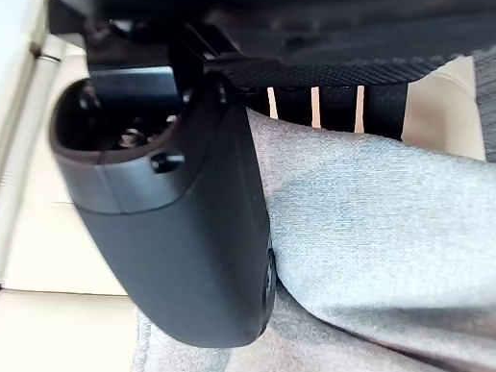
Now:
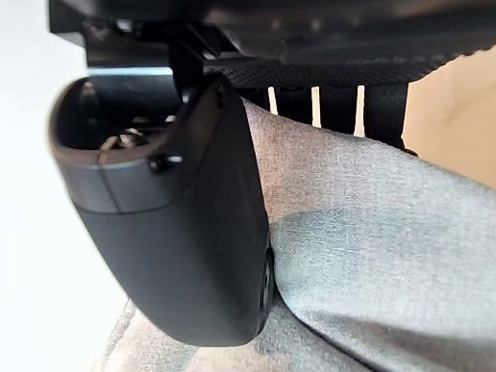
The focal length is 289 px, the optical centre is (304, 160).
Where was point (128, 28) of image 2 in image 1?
on the gripper
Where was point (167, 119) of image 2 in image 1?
on the gripper
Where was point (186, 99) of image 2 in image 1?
on the gripper
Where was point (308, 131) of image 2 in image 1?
moved
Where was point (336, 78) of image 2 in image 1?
on the gripper
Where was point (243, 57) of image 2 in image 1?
on the gripper
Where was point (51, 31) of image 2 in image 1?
on the gripper
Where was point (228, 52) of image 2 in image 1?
on the gripper
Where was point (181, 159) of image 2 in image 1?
on the gripper
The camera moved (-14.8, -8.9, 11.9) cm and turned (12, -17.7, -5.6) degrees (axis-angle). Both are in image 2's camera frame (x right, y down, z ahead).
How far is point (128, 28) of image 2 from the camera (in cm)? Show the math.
In image 1: it moves with the camera, so can't triangulate
Depth ≈ 4.8 cm
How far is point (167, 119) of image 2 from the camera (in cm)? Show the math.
In image 1: it moves with the camera, so can't triangulate
Depth ≈ 5.5 cm
